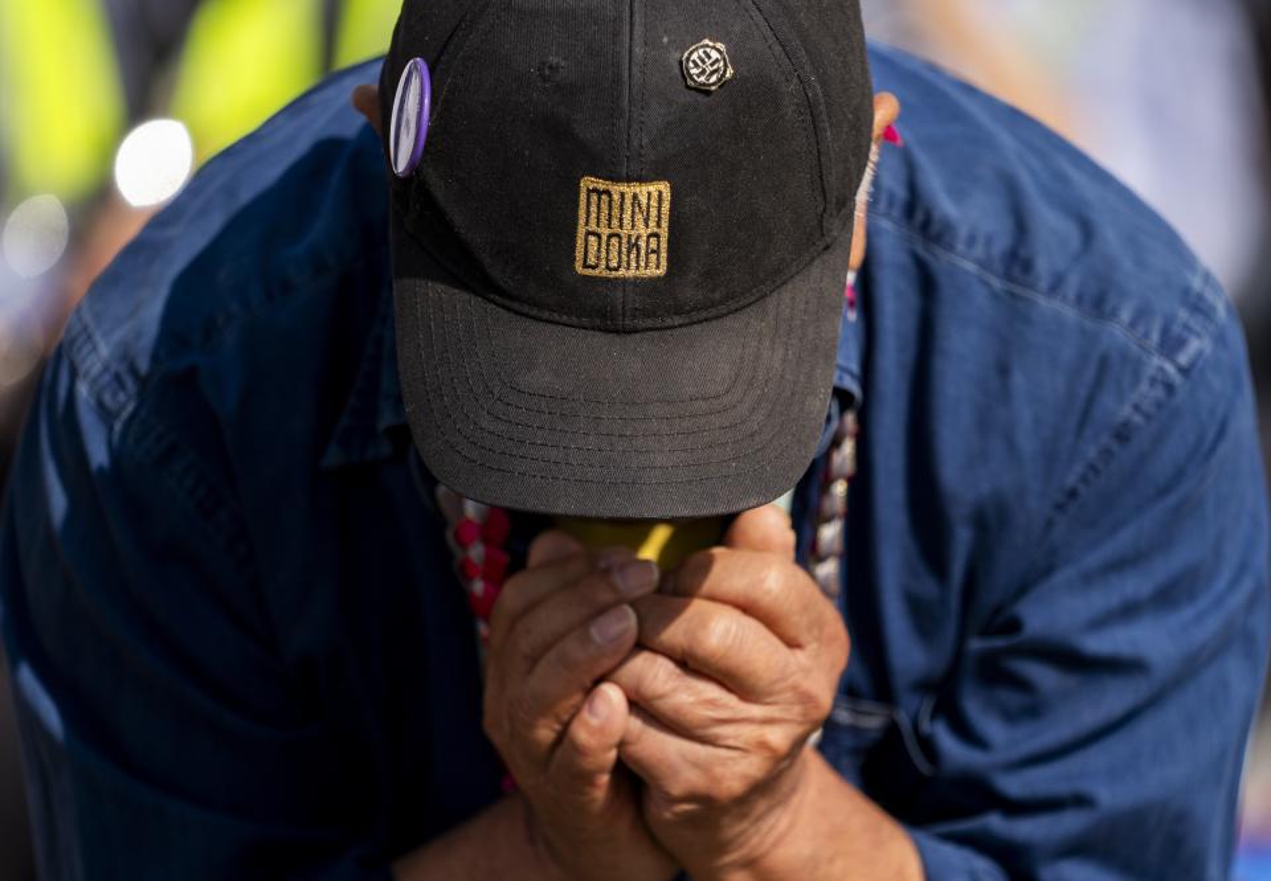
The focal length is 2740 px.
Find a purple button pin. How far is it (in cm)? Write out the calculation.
Location: (411, 117)
Opposite edges: (404, 176), (419, 58)
Size in the image = √((419 − 404)² + (176 − 58)²) = 119 px
Physical size ≈ 5.3 cm
Distance from the camera = focal length × physical size / size in the image = 2740 × 5.3 / 119 = 122.0 cm
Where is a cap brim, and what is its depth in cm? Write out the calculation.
Location: (617, 398)
Opposite edges: (403, 394), (828, 402)
Size in the image = √((828 − 403)² + (402 − 394)²) = 425 px
Physical size ≈ 18.8 cm
Distance from the camera = focal length × physical size / size in the image = 2740 × 18.8 / 425 = 121.2 cm
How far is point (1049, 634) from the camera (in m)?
1.401
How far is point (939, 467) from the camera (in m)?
1.406
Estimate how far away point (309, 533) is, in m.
1.414
